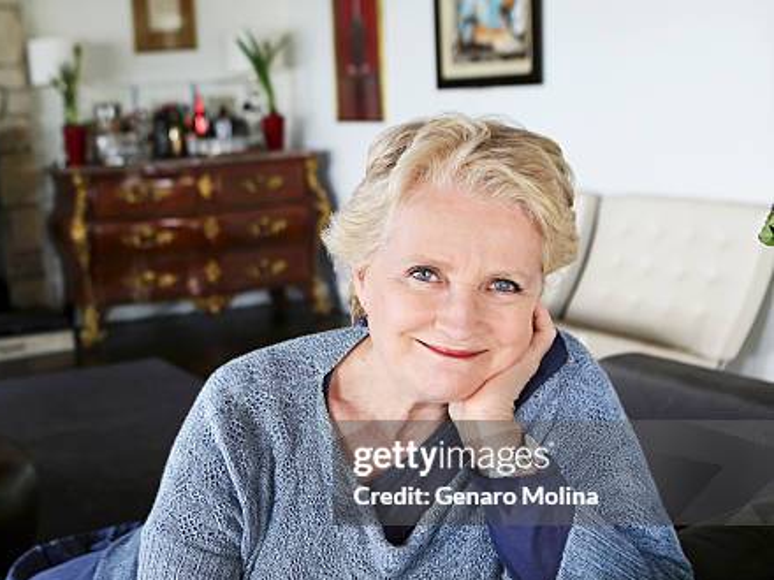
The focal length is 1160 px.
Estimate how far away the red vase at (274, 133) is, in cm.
594.1
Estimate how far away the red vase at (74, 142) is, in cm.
563.3
